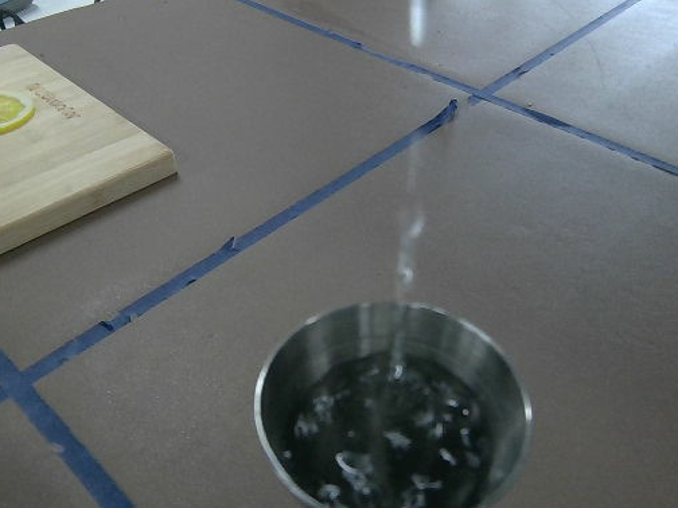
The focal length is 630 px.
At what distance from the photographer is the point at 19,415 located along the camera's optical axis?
0.276m

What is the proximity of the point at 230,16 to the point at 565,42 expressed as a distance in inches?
12.81

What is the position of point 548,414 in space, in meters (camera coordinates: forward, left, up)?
(0.283, -0.094, -0.072)

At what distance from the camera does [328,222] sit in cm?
38.2

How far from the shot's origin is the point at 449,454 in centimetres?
16.8

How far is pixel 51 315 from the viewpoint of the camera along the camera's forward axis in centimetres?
32.1

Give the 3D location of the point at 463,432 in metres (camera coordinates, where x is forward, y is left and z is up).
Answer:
(0.171, -0.034, -0.048)

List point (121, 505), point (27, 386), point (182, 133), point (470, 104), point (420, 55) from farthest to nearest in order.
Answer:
point (420, 55)
point (470, 104)
point (182, 133)
point (27, 386)
point (121, 505)

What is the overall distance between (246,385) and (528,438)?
0.161 m

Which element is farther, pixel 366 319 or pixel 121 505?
pixel 121 505

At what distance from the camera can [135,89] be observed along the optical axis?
50.4 cm

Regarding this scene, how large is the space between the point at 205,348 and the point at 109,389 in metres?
0.047

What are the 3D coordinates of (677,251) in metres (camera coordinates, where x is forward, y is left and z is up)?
(0.368, -0.198, 0.001)

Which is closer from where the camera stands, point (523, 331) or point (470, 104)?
point (523, 331)

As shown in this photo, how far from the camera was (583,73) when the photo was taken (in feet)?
1.782

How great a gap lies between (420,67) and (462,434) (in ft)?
1.414

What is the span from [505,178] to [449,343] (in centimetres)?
26.8

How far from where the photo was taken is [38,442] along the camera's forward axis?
0.875ft

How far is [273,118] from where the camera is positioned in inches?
18.67

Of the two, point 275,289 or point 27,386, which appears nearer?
point 27,386

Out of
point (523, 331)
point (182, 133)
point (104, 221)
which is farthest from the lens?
point (182, 133)

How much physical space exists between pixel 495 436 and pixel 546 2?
2.038 feet

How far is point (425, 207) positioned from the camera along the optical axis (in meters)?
0.396
